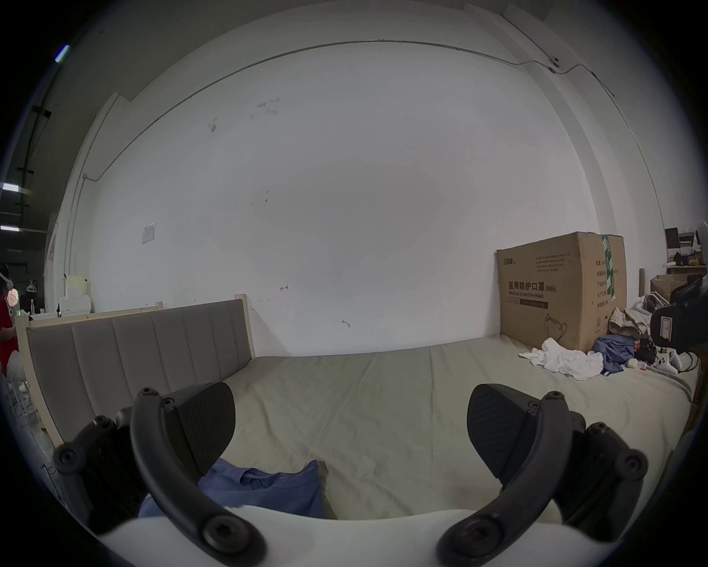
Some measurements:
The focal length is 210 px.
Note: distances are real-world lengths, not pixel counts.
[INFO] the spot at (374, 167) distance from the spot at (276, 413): 127.0 centimetres.
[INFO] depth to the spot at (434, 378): 68.9 centimetres.
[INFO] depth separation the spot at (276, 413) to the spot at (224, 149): 62.8 centimetres.
